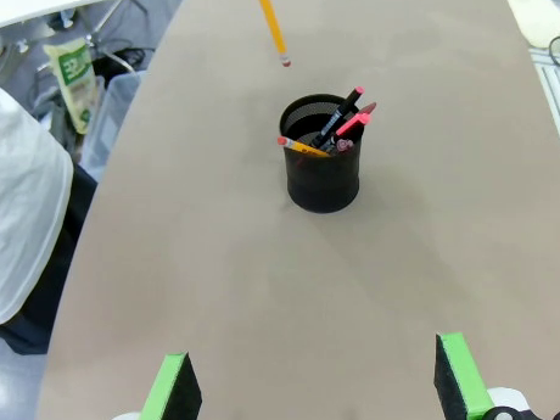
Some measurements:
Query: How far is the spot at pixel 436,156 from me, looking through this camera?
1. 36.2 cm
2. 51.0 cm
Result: 2
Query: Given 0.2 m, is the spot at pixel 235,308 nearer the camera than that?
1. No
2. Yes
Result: 1
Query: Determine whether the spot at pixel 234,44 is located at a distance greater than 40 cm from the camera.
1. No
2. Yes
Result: 2
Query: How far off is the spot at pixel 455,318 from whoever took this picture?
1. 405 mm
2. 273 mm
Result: 1
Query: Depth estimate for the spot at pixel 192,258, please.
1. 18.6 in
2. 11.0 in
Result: 1
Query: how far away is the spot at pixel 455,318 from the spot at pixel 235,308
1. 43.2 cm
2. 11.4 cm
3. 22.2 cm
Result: 3
